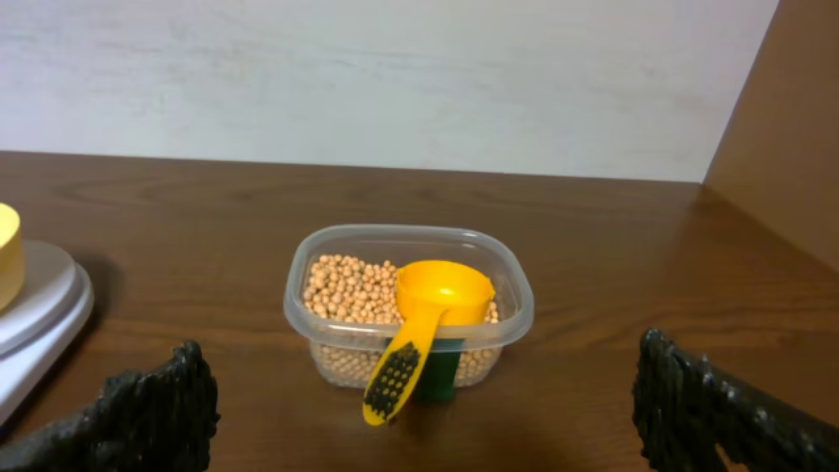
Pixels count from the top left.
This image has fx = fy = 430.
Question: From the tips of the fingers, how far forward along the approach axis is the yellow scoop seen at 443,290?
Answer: roughly 19 centimetres

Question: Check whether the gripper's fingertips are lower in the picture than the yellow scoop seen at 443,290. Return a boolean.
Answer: true

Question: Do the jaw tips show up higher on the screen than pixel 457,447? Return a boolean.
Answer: true

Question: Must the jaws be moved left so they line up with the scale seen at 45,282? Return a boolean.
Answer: true

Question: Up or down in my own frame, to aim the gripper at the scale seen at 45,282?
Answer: down

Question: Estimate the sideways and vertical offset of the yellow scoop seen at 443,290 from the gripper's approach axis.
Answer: 2 centimetres to the right / 9 centimetres down

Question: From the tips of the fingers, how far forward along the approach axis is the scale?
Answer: roughly 18 centimetres

